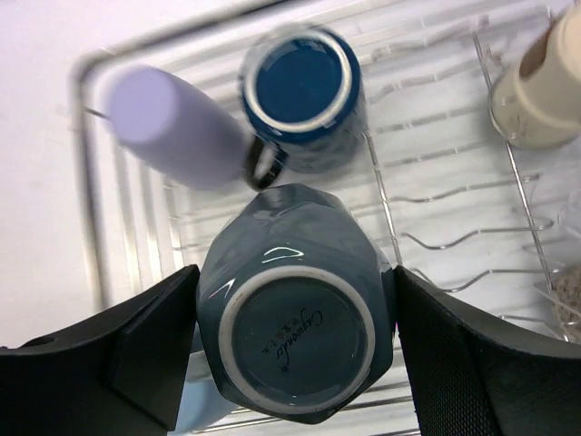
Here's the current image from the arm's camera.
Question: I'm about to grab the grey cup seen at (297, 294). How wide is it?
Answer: Probably around 0.066 m.

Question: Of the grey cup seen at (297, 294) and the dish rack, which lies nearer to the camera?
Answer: The grey cup, by the look of it.

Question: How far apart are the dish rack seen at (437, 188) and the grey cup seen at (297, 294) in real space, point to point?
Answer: Best guess: 0.255 m.

